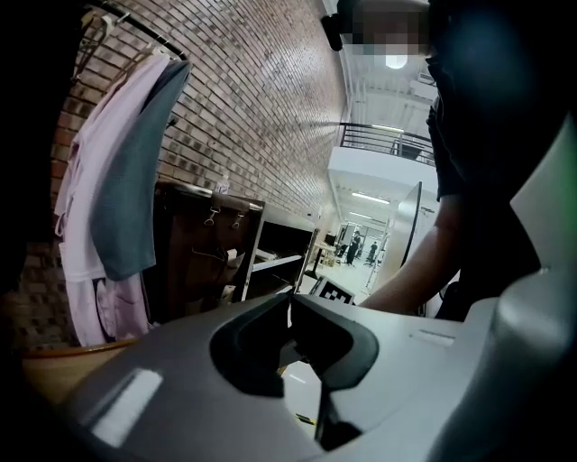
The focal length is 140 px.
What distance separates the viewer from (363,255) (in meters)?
5.31

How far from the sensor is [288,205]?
5.851 ft

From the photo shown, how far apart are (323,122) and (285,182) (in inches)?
62.13

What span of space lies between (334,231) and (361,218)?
4.330 ft

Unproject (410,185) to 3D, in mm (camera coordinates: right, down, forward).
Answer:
(2534, -923, 2204)

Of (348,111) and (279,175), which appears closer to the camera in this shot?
(279,175)

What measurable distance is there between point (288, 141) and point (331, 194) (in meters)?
3.17

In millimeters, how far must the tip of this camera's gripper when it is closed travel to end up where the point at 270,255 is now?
708

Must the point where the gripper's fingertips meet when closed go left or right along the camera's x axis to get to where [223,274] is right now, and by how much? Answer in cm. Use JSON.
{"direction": "left", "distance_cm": 23.7}

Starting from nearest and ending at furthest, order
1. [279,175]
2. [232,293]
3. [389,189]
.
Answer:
1. [232,293]
2. [279,175]
3. [389,189]

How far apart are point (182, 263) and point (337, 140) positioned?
4042mm

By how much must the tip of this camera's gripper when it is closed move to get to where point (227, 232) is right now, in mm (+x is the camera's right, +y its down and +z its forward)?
(-219, -44, 339)

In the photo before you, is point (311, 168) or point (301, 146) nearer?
point (301, 146)

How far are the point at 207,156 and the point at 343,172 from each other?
3.02 meters

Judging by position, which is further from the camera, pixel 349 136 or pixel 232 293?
pixel 349 136

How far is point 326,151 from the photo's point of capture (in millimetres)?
2590

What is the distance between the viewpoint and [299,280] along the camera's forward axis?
130.8 cm

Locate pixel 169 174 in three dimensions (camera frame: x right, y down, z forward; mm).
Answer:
(-590, -272, 518)

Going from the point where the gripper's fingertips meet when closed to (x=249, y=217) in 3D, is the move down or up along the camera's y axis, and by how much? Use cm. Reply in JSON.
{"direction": "up", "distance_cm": 10.0}

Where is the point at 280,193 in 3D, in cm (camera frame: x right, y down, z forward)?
(-9.1, -41.9, 154.2)

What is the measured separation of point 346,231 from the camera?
5211mm

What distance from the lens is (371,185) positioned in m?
3.05

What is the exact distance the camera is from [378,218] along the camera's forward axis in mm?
5014

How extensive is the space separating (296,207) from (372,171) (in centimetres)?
200.6

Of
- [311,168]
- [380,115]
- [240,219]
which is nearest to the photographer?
[240,219]

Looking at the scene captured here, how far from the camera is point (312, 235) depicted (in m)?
1.20

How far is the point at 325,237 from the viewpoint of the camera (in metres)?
5.33
